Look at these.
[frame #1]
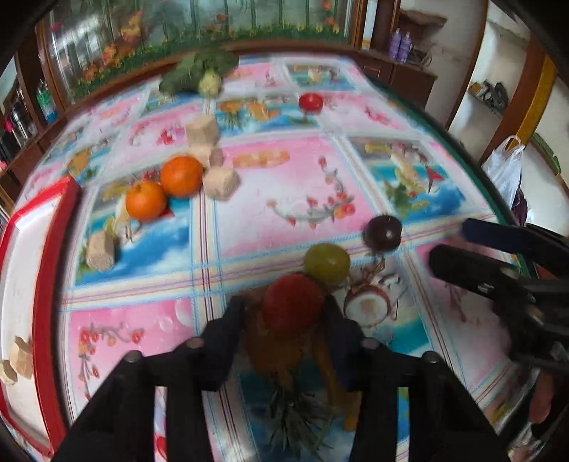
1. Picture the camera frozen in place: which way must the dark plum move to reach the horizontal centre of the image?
left
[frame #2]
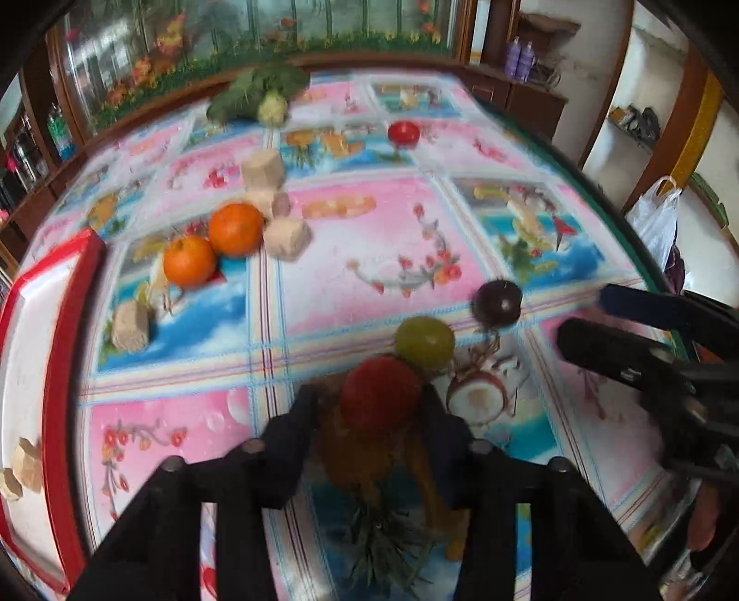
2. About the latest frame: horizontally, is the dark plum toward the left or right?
right
